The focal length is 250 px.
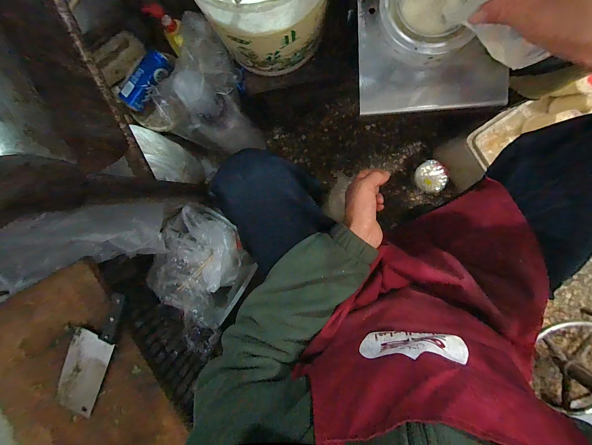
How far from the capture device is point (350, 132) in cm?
84.8

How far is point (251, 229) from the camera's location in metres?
0.624

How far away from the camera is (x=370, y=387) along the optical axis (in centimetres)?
26.3

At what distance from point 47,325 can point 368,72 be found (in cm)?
73.7

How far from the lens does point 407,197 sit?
0.861m

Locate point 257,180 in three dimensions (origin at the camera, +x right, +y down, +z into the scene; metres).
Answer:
(-0.098, -0.107, 0.630)

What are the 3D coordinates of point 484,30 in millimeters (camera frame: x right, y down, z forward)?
(209, -213, 276)

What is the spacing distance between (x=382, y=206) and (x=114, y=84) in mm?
874

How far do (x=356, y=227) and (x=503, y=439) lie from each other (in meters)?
0.240

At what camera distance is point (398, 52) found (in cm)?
31.2

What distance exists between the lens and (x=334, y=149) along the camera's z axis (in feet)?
2.842

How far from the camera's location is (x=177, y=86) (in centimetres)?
39.8

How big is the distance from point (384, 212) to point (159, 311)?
738 mm

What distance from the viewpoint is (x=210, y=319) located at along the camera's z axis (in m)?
0.596

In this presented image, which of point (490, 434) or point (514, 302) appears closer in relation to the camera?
point (490, 434)

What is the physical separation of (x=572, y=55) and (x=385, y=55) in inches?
6.82

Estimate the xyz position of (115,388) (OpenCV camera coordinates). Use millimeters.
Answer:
(-359, 329, 494)

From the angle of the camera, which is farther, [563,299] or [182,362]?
[563,299]

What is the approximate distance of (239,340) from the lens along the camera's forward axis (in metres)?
0.364

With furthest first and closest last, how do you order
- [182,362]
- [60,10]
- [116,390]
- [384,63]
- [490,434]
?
[182,362] > [116,390] > [60,10] > [384,63] > [490,434]

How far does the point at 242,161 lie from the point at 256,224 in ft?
0.515

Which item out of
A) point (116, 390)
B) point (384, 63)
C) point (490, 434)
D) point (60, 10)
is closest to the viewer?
point (490, 434)
